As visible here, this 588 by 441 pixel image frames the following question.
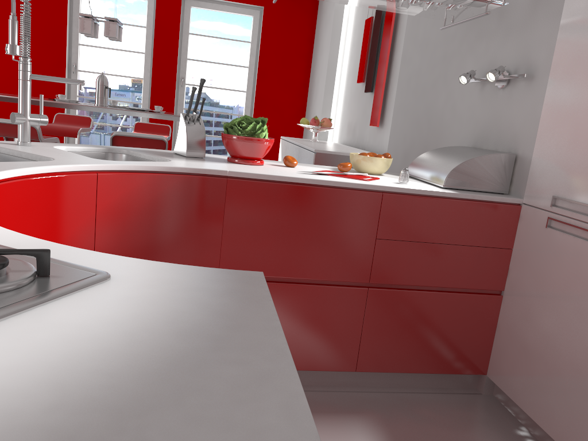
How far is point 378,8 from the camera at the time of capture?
2.33m

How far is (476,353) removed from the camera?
2.20 meters

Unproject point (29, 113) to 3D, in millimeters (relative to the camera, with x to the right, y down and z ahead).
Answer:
(-964, -391, 1857)

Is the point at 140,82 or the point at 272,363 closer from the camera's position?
the point at 272,363

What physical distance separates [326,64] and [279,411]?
574 cm

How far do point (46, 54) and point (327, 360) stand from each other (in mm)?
5654

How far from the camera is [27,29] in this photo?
1.79 metres

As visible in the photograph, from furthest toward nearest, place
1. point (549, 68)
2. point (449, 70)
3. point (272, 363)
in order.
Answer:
point (449, 70), point (549, 68), point (272, 363)

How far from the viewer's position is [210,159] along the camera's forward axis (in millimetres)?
2153

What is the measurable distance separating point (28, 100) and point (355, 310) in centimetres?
147

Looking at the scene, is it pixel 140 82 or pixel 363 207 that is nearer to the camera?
pixel 363 207

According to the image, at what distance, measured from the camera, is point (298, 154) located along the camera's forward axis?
445cm

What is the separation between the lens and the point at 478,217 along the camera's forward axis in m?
2.06

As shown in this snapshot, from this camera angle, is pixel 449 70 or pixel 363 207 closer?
pixel 363 207

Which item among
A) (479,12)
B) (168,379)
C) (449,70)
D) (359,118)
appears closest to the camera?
(168,379)

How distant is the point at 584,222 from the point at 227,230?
49.5 inches

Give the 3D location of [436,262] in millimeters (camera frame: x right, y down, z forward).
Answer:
(578, 169, 2072)

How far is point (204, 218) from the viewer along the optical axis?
187cm

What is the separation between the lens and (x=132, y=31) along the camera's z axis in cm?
629

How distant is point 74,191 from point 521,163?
171 cm

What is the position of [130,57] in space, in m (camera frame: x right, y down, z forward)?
(-2.04, -2.03, 6.35)

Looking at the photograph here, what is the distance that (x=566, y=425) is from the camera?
1748mm

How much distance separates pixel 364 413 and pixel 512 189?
1.11m
